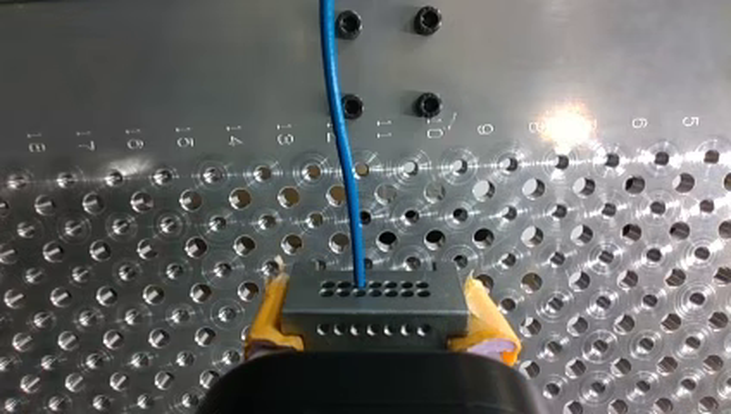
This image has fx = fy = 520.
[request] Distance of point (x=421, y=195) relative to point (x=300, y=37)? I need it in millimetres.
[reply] About 78 mm
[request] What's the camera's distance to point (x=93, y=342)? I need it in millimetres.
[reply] About 227 mm
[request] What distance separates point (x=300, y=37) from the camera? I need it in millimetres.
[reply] About 200 mm
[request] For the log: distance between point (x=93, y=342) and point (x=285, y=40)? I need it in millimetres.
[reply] About 153 mm
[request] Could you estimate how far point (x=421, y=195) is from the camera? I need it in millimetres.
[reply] About 213 mm
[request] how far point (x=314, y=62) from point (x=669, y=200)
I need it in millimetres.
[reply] About 154 mm
